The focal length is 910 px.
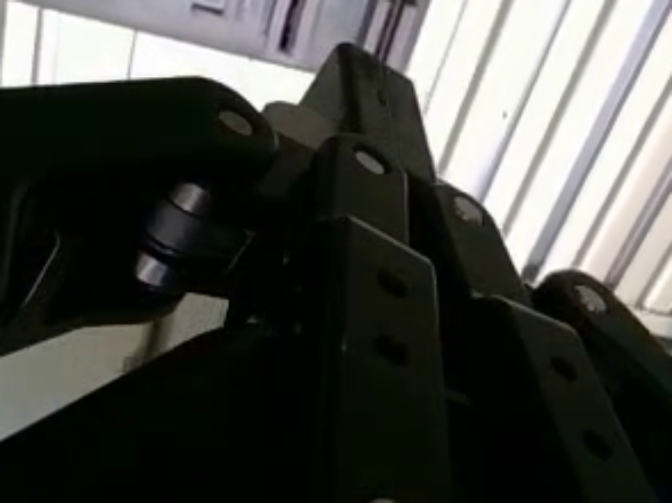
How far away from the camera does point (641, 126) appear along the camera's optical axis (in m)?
0.39

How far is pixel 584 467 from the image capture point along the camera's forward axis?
7.9 centimetres

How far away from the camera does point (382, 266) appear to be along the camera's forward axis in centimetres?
9.4

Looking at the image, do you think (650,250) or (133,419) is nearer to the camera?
(133,419)

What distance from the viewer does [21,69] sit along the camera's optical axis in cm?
37.0

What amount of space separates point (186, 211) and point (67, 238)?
0.01 m

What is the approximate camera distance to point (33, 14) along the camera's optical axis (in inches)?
13.91

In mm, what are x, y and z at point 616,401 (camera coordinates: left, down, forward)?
(-32, 17, 108)

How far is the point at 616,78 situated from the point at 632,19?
0.03 meters

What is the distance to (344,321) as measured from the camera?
83 millimetres

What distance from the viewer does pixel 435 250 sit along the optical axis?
116 millimetres

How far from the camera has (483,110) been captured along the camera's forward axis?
382 mm

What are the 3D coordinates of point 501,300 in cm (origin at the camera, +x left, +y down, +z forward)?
(-1.8, 0.5, 10.1)

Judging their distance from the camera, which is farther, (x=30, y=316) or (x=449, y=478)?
(x=30, y=316)

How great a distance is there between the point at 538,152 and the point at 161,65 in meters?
0.17

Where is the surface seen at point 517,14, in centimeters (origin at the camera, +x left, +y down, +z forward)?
(-7.3, -9.5, 35.4)

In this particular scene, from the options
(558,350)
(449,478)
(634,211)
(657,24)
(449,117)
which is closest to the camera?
(449,478)

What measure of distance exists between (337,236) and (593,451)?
32 millimetres

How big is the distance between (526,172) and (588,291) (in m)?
0.29

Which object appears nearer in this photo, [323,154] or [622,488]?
[622,488]

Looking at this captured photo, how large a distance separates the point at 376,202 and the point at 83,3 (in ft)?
0.89

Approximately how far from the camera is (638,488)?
0.08 m

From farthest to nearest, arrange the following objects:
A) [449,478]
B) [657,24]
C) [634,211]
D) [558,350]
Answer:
[634,211] → [657,24] → [558,350] → [449,478]
